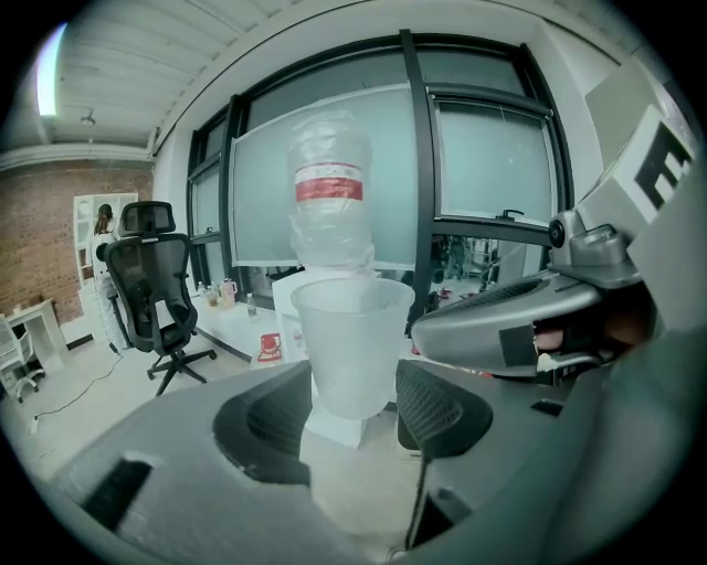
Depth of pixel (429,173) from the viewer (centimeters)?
73.3 cm.

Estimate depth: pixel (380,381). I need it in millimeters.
86 mm.

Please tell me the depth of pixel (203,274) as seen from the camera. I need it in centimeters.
171.1 cm.

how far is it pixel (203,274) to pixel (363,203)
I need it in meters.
2.329 m.

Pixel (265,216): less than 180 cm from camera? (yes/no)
Yes.

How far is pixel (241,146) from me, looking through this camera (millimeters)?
1121 mm.

